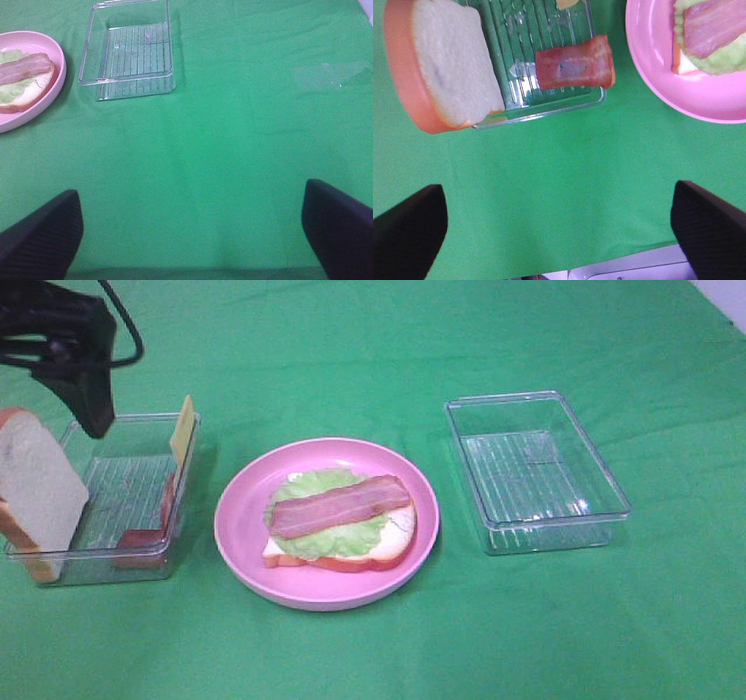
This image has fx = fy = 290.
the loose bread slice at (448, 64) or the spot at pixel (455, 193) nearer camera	the loose bread slice at (448, 64)
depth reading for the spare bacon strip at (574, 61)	11.7in
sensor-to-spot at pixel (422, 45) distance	7.2in
